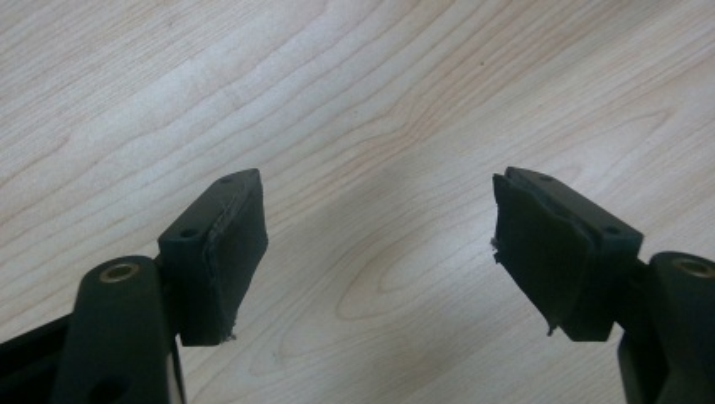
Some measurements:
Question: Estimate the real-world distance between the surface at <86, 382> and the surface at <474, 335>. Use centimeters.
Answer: 14.7cm

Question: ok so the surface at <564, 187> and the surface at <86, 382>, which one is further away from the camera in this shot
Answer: the surface at <564, 187>

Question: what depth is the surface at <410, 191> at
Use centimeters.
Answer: 16.2cm

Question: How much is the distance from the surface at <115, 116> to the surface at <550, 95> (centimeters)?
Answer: 19.4cm

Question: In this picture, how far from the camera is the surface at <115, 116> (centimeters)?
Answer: 16.0cm

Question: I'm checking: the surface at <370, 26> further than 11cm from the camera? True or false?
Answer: true

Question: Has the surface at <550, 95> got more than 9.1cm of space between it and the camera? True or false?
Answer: true

